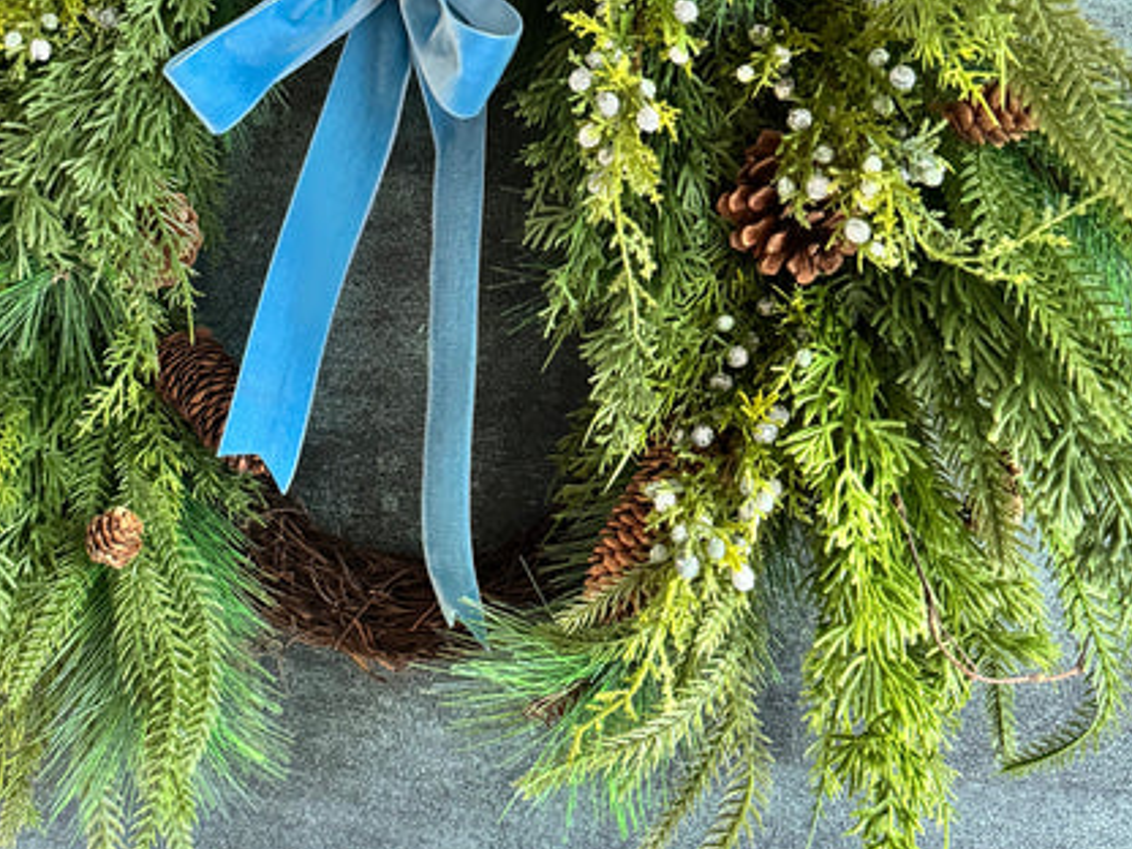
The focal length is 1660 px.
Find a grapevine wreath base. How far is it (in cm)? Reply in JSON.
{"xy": [325, 559], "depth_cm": 75.7}
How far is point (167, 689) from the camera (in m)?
0.69
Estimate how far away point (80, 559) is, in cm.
71.3
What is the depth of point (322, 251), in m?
0.68
